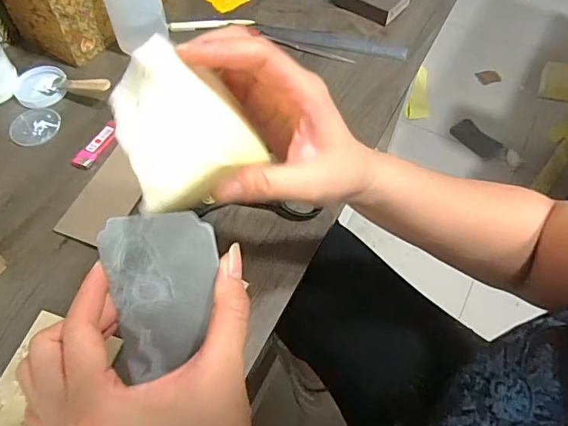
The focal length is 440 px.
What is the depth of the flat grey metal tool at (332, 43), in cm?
66.1
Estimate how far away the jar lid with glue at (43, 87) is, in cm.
61.6
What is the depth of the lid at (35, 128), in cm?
57.2
